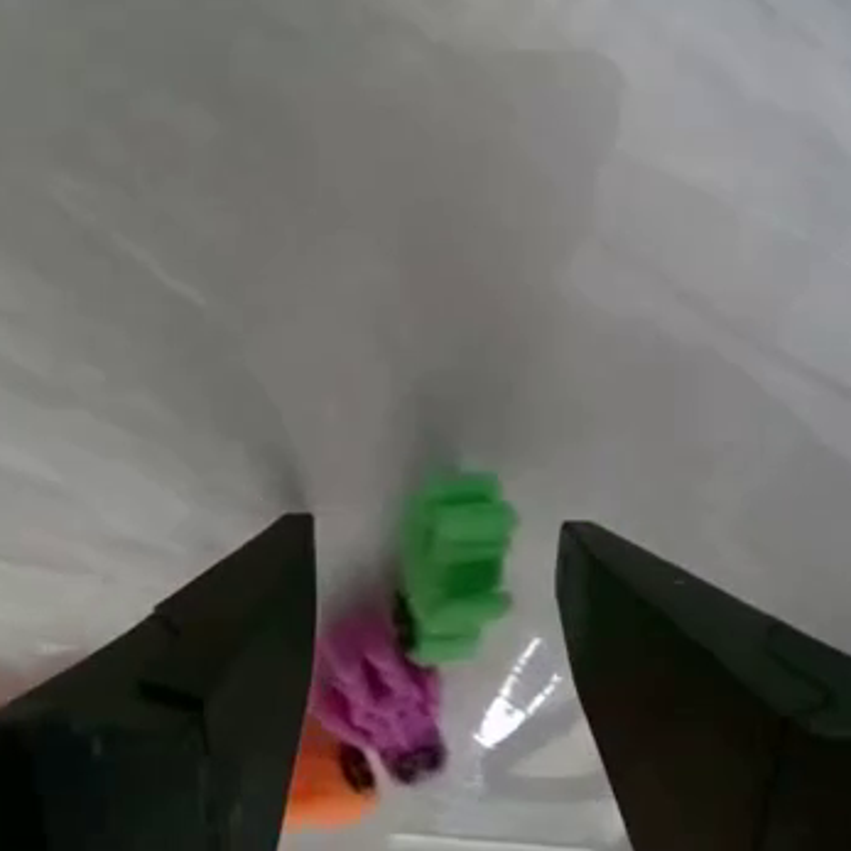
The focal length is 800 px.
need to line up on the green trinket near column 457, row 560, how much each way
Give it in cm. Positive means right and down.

(0.2, 0.1)

